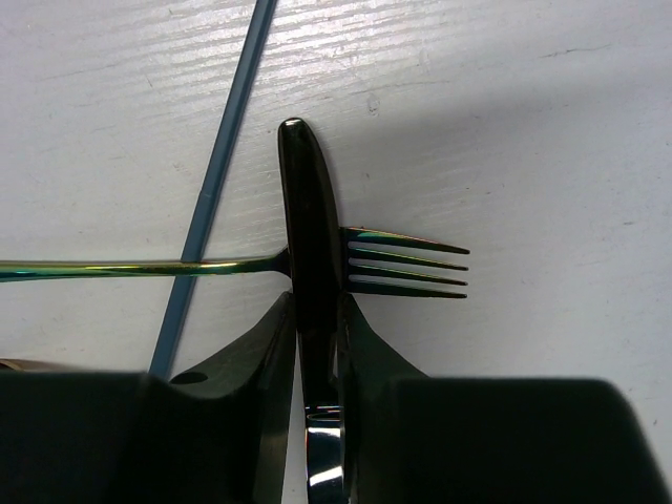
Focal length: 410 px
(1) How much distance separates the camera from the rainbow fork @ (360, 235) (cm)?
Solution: About 13.9 centimetres.
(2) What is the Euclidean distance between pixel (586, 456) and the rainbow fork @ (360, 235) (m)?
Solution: About 0.112 metres.
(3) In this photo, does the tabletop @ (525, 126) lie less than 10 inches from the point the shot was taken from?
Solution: Yes.
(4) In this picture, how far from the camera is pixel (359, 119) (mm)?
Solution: About 128 millimetres.
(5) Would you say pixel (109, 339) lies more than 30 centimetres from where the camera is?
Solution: No.
